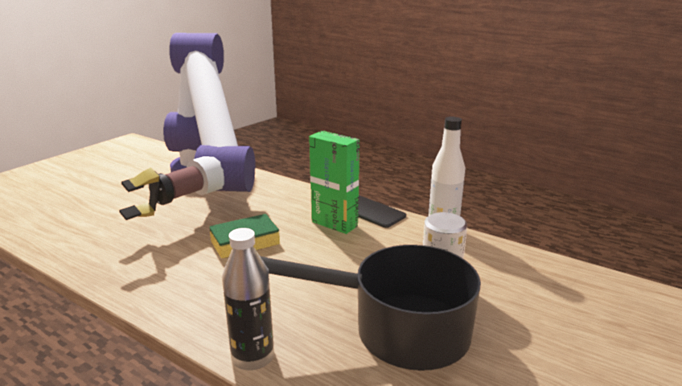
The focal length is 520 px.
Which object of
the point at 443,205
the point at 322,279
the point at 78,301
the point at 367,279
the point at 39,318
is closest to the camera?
the point at 322,279

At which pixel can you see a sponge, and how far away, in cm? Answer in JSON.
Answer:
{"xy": [257, 223], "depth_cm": 98.8}

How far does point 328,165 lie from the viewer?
98.3 cm

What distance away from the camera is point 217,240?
93.4 cm

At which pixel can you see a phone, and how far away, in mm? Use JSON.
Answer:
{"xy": [379, 213], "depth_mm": 1083}

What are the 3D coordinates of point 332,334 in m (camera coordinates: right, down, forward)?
(-0.012, 0.206, 0.750)

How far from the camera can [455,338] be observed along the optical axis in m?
0.677

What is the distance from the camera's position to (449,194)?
964 mm

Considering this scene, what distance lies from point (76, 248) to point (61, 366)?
1.235 metres

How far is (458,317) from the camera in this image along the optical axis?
66.1cm

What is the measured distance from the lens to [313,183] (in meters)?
1.024

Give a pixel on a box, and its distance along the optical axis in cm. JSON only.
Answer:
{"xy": [334, 181], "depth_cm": 98.8}

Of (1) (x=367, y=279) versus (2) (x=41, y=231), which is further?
(2) (x=41, y=231)

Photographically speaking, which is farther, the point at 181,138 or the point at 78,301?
the point at 181,138

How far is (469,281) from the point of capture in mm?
750

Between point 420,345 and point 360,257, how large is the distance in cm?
29.3

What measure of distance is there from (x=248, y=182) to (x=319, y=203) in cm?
16.0

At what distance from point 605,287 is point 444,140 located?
36.7cm

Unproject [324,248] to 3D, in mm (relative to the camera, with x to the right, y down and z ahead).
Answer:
(-31, 105, 969)

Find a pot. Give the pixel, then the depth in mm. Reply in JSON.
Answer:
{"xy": [406, 289], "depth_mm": 827}

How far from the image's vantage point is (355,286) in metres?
0.719
